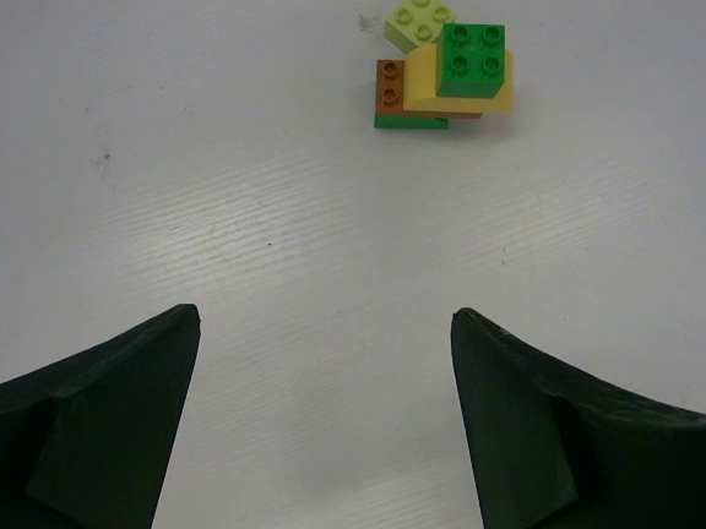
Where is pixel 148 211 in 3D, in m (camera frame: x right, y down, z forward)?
(-0.130, -0.034, 0.300)

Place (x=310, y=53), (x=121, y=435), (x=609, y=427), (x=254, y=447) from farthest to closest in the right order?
(x=310, y=53) → (x=254, y=447) → (x=121, y=435) → (x=609, y=427)

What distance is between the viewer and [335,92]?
0.307 m

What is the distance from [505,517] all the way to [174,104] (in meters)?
0.298

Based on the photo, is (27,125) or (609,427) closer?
(609,427)

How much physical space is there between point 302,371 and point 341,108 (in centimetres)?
16.8

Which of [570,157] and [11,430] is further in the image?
[570,157]

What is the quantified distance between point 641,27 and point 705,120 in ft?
0.237

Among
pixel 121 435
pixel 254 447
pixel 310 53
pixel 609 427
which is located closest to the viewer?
pixel 609 427

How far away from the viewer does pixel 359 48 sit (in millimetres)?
310

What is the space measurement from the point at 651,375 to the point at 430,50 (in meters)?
0.231

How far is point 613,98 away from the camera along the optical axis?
12.11 inches

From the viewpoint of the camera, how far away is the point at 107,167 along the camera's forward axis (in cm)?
30.2

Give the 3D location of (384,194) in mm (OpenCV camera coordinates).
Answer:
(19, -44, 301)

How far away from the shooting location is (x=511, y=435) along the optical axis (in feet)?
0.319

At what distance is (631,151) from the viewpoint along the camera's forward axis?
304mm

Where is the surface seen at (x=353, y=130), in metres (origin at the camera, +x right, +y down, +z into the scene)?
(0.000, -0.085, 0.305)

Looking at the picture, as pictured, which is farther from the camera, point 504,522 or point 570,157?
point 570,157

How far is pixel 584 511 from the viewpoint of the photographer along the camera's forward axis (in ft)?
0.232

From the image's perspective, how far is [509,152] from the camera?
304 mm

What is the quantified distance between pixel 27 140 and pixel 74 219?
64 mm

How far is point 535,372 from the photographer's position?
93mm

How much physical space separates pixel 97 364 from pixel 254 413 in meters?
0.207
